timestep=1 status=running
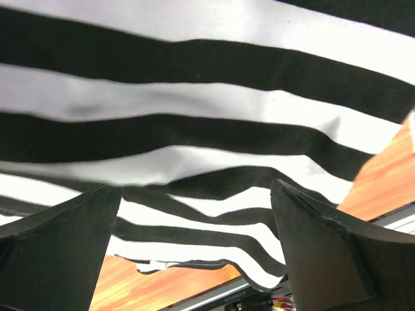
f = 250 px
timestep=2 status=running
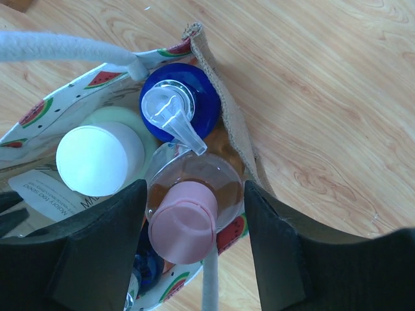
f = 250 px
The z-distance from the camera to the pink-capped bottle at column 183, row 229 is 11.2 centimetres.
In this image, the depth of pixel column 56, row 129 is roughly 21.5 centimetres.
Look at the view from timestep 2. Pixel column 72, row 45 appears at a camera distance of 11.0 centimetres.
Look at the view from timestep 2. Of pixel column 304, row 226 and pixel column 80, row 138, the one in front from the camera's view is pixel column 304, row 226.
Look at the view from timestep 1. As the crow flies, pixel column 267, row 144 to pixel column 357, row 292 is 8.6 centimetres.
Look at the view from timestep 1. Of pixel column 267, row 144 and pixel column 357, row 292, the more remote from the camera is pixel column 267, row 144.
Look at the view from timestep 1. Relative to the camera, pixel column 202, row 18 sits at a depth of 9.7 centimetres.
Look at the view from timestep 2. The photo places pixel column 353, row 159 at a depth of 29.9 centimetres.
